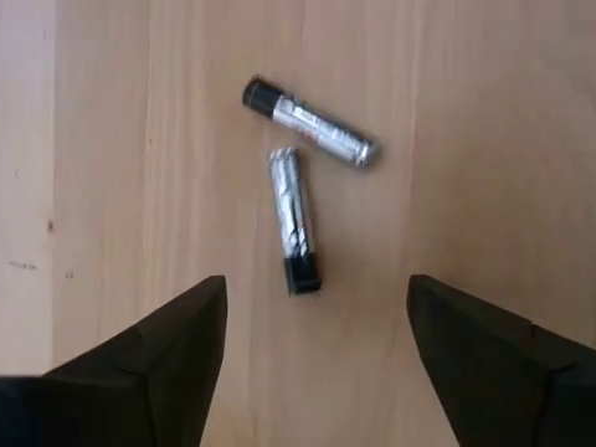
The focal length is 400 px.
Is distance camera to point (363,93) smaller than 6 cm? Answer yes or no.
no
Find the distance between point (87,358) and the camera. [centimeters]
approx. 6 cm
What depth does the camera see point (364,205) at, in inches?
approx. 5 in
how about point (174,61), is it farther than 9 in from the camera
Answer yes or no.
no
